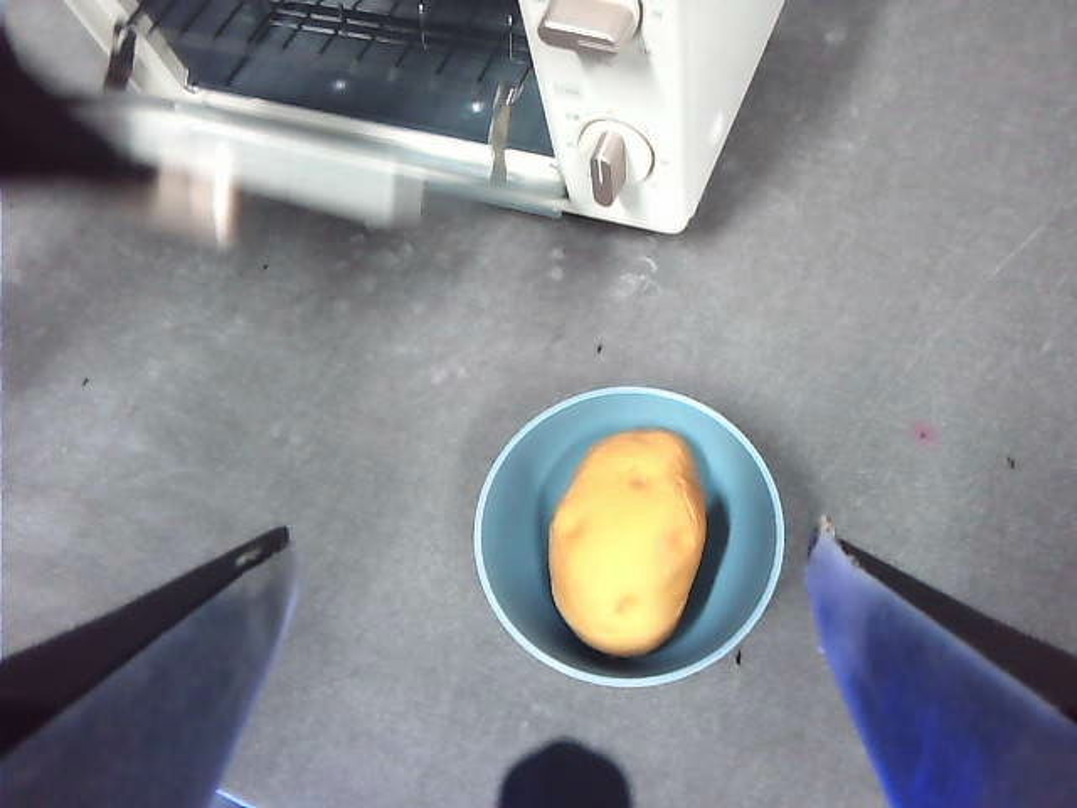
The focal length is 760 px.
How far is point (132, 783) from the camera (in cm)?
7.5
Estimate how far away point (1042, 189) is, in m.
0.399
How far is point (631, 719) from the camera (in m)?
0.320
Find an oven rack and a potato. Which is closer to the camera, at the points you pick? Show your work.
Oven rack: at (387, 32), depth ≈ 49.0 cm
Potato: at (630, 541), depth ≈ 29.0 cm
Compare the depths: 29.0 < 49.0
Closer to the camera: potato
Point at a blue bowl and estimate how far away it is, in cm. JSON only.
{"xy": [512, 558], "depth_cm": 32.0}
